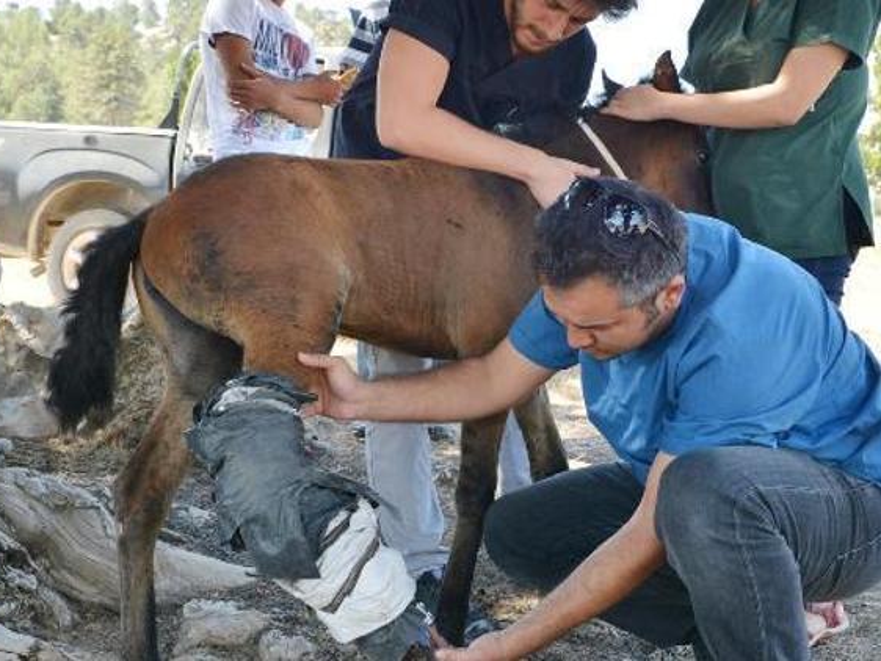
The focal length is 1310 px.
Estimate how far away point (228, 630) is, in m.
3.422
